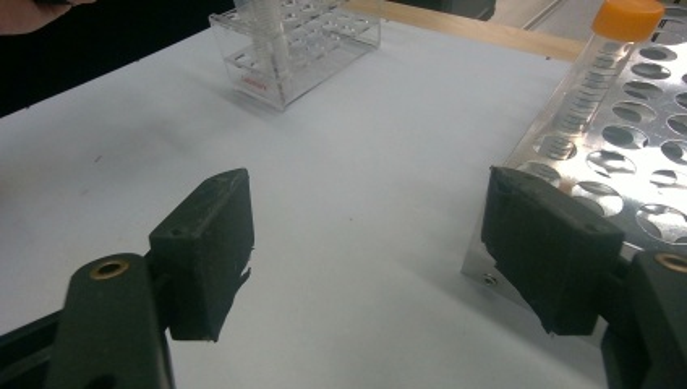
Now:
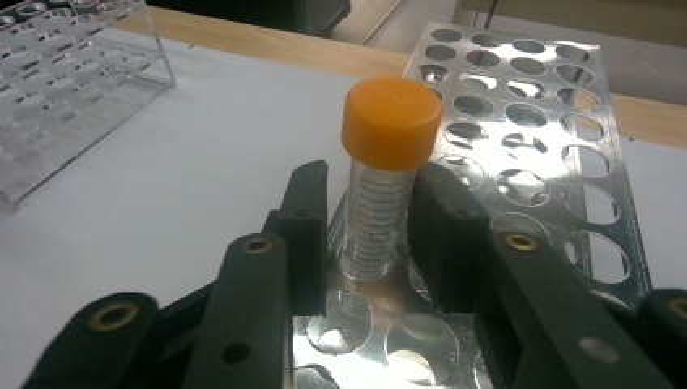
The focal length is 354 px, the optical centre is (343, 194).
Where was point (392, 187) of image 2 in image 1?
[617, 57]
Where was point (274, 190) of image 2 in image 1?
[459, 121]
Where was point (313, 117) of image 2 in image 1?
[490, 77]
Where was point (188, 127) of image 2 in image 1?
[391, 75]
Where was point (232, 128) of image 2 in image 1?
[424, 79]
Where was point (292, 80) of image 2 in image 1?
[471, 50]
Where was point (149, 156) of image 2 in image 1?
[365, 90]
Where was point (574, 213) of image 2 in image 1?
out of view
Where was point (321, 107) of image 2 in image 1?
[497, 71]
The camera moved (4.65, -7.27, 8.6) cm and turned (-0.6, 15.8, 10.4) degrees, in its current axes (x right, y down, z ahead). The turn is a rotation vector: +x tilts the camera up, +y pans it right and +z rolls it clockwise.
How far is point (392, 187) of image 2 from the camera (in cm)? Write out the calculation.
Match in image 1: (617, 57)
Lens distortion: small
Without the rotation = (617, 57) rotated by (0.6, -15.8, -10.4) degrees = (463, 39)
Shift in y = 39 - 187 = -148 px
Pixels from centre = 39 - 194 = -155 px
Depth = (focal length * move down - pixels from centre * move ahead) / shift = (354 * (-7.27) - (-155) * 8.6) / (-148) = (-2573.58 - (-1333)) / (-148) = -1240.58 / (-148) = 8.4 cm
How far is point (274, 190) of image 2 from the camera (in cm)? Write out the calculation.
Match in image 1: (459, 121)
Lens distortion: small
Without the rotation = (459, 121) rotated by (0.6, -15.8, -10.4) degrees = (344, 110)
Shift in y = 110 - 190 = -80 px
Pixels from centre = 110 - 194 = -84 px
Depth = (focal length * move down - pixels from centre * move ahead) / shift = (354 * (-7.27) - (-84) * 8.6) / (-80) = (-2573.58 - (-722.4)) / (-80) = -1851.18 / (-80) = 23.1 cm
